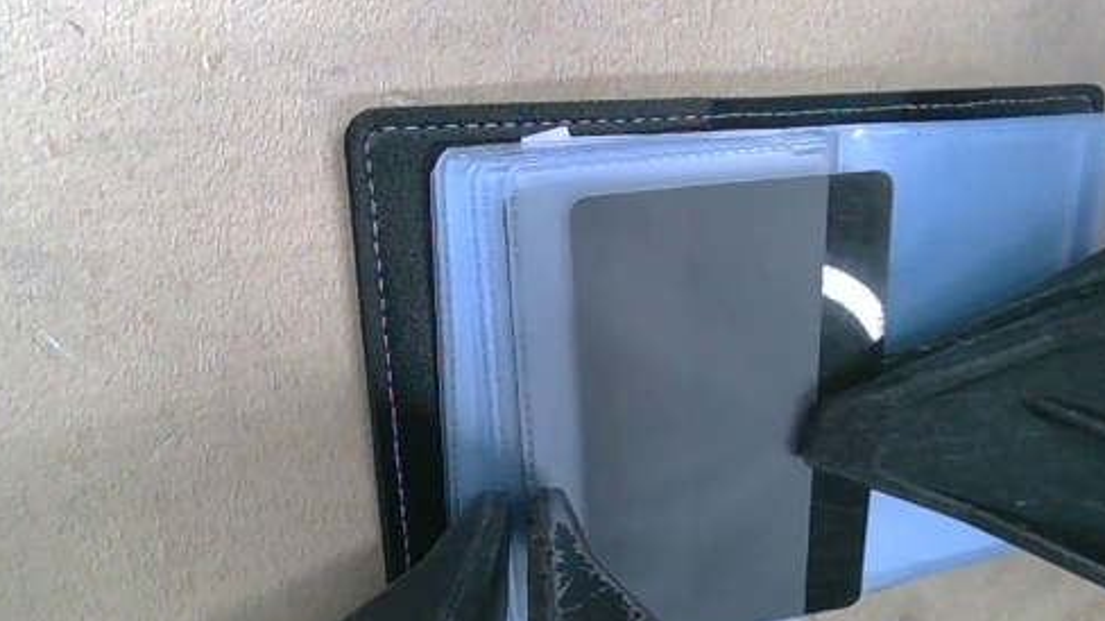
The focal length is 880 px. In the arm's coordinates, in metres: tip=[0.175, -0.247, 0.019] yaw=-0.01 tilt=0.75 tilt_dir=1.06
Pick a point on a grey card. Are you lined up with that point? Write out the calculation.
Grey card: pixel (698, 279)
Where the gripper would land if it went straight down: (499, 493)
Error right in the image ≈ 0.032 m
Error up in the image ≈ 0.038 m
Image right, in the arm's axes = (cos(yaw), sin(yaw)) = (cos(-0.01), sin(-0.01)) = (1.000, -0.010)
Image up, in the arm's axes = (-sin(yaw), cos(yaw)) = (0.010, 1.000)
Move = error right × image right + error up × image up = 0.032 × (1.000, -0.010) + 0.038 × (0.010, 1.000) = (0.032, 0.038) m
Target = tip + move = (0.175, -0.247) + (0.032, 0.038) = (0.207, -0.209) m
Distance to move = √(0.032² + 0.038²) = 0.050 m
Lined up (within 0.02 m)? 0.050 ≥ 0.02, so no
